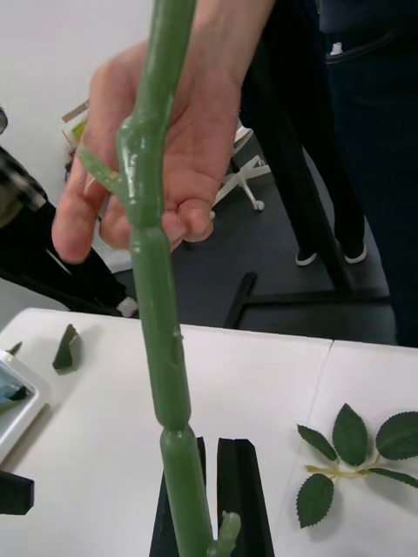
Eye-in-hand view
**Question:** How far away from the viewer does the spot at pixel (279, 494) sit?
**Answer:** ~321 millimeters

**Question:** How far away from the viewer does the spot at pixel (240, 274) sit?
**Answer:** ~1834 millimeters

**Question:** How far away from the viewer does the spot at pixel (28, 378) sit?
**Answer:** ~560 millimeters

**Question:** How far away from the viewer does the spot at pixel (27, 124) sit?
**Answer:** ~2142 millimeters

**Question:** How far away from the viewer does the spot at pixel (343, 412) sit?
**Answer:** ~341 millimeters

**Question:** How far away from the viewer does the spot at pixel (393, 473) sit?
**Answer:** ~281 millimeters

